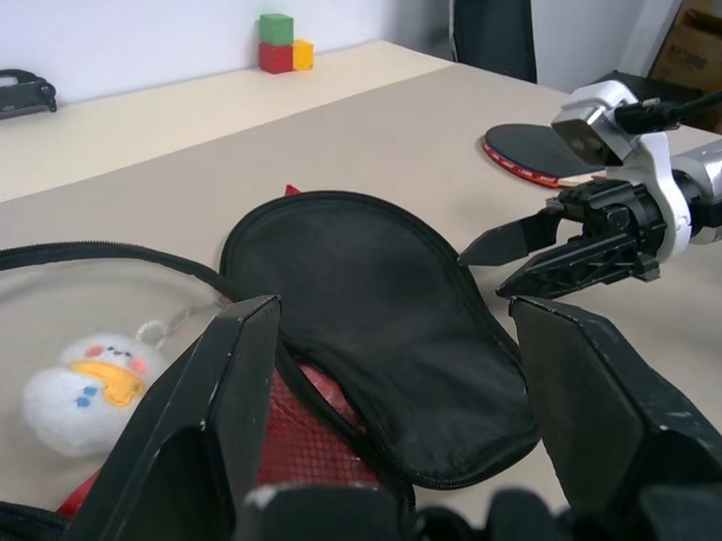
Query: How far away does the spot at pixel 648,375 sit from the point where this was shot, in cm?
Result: 6.7
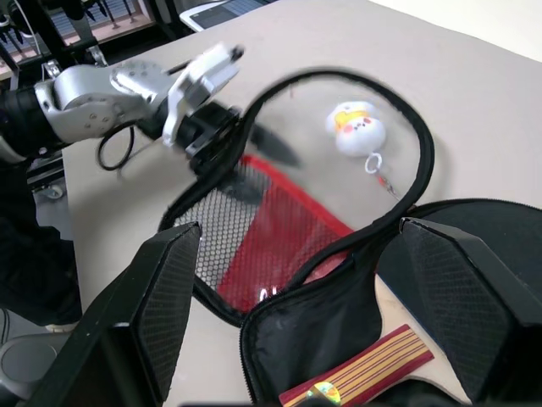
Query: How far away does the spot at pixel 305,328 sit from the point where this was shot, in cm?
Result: 24.2
